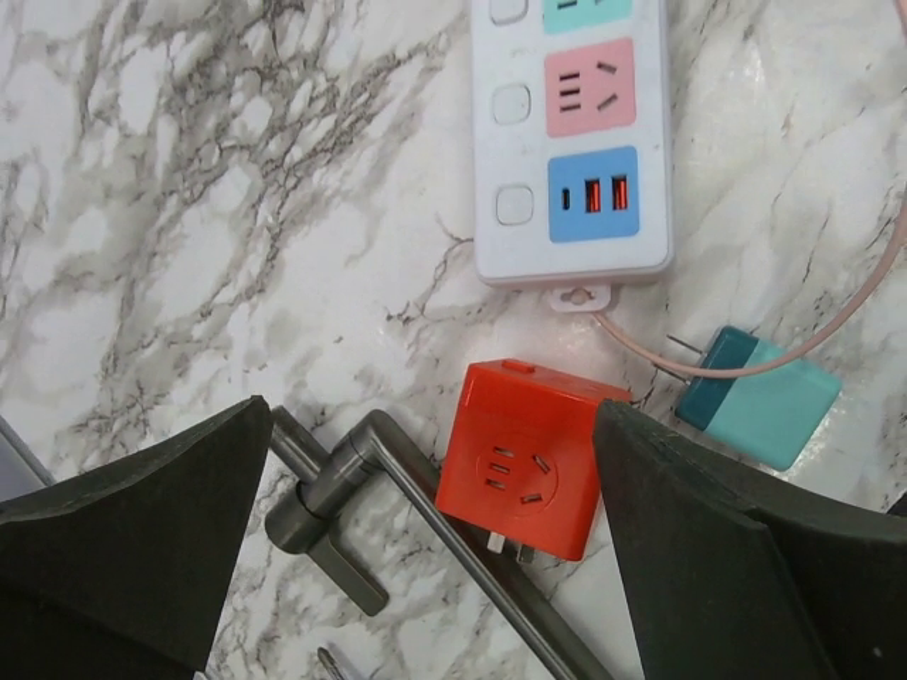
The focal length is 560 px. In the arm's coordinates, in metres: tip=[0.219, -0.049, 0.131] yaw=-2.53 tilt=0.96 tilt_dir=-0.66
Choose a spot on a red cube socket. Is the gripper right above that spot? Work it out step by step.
Red cube socket: pixel (520, 473)
Spot straight below the gripper: (502, 401)
Gap right in the picture ≈ 0.006 m
Gap up in the picture ≈ -0.026 m
Picture right, in the arm's axes = (cos(yaw), sin(yaw)) = (cos(-2.53), sin(-2.53)) = (-0.819, -0.574)
Picture up, in the arm's axes = (-sin(yaw), cos(yaw)) = (0.574, -0.819)
Move = gap right × picture right + gap up × picture up = 0.006 × (-0.819, -0.574) + (-0.026) × (0.574, -0.819) = (-0.020, 0.018) m
New position = tip + move = (0.219, -0.049) + (-0.020, 0.018) = (0.199, -0.031) m
Length of the move = √((-0.020)² + 0.018²) = 0.027 m
Lined up (within 0.02 m)? 0.027 ≥ 0.02, so no
